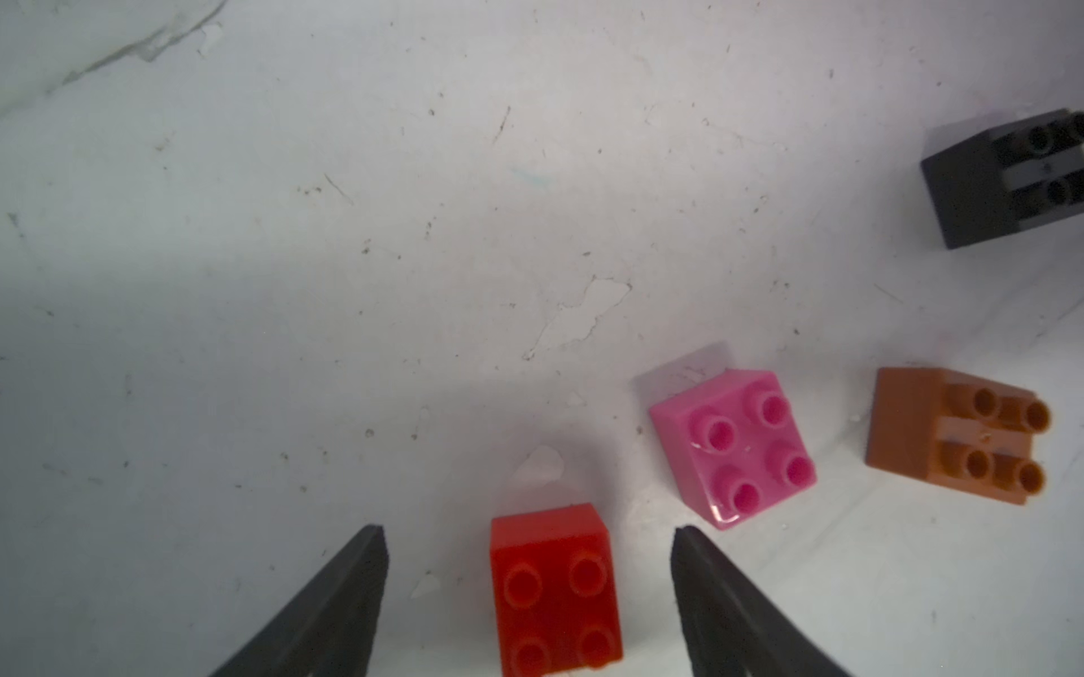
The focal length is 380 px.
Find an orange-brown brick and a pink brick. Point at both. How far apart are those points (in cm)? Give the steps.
Orange-brown brick: pixel (954, 424), depth ≈ 10.7 cm
Pink brick: pixel (728, 431), depth ≈ 10.0 cm
Difference in the image plane ≈ 6.8 cm
Depth difference = 10.7 − 10.0 = 0.7 cm
Total distance = √(difference in the image plane² + depth difference²) = √(6.8² + 0.7²) = 6.8 cm
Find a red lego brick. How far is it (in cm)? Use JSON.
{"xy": [555, 593], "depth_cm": 9.6}
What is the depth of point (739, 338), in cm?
12.6
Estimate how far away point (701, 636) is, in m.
0.084
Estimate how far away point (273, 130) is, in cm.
11.8
